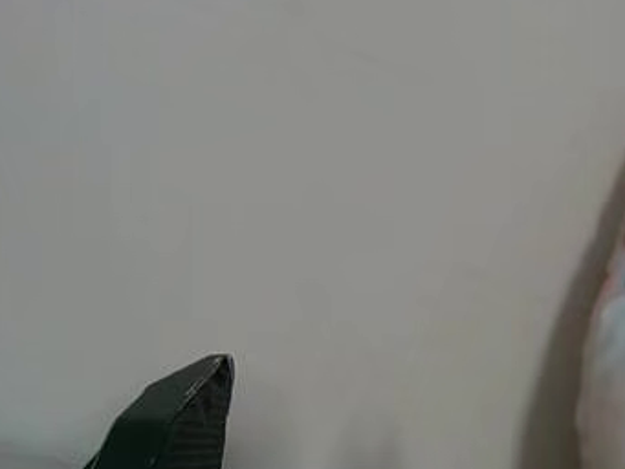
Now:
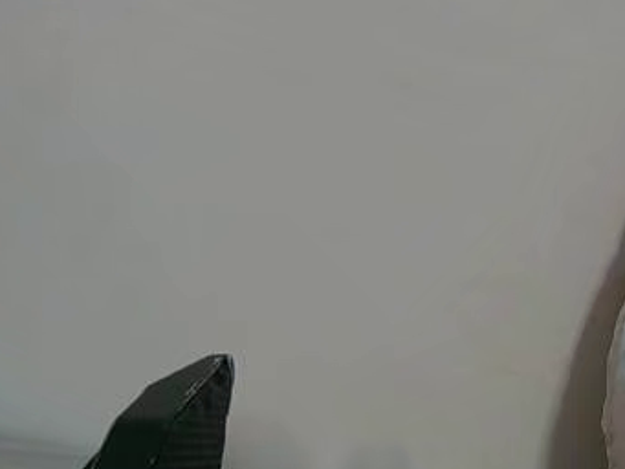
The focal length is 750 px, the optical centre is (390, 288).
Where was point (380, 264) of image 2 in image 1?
[349, 249]
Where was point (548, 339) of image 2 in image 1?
[524, 328]
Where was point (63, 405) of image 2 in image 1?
[13, 399]
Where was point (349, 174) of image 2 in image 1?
[318, 153]
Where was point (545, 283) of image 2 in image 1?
[521, 268]
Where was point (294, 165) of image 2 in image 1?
[260, 143]
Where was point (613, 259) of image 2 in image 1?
[591, 243]
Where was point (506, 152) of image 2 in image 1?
[483, 131]
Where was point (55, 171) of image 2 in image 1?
[5, 148]
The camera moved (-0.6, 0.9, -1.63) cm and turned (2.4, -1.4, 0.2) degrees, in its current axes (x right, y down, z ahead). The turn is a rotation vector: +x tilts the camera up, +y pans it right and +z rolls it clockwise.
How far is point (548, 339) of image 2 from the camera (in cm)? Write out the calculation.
Same point in image 1: (524, 328)
Lens distortion: small
Corrected for the turn = (524, 328) rotated by (-2.4, 1.4, -0.2) degrees = (544, 359)
Disparity in y = 359 - 339 = 20 px
Pixels from centre = 359 - 288 = 71 px
Depth = (focal length · move down - pixels from centre · move ahead) / disparity = (750 · 0.9 - 71 · (-1.63)) / 20 = (675 - (-115.73)) / 20 = 790.73 / 20 = 39.5 cm
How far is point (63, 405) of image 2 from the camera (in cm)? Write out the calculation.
Same point in image 1: (13, 399)
Lens distortion: small
Corrected for the turn = (13, 399) rotated by (-2.4, 1.4, -0.2) degrees = (34, 431)
Disparity in x = 34 - 63 = -29 px
Pixels from centre = 34 - 390 = -356 px
Depth = (focal length · move right - pixels from centre · move ahead) / disparity = (750 · (-0.6) - (-356) · (-1.63)) / (-29) = (-450 - 580.28) / (-29) = -1030.28 / (-29) = 35.5 cm
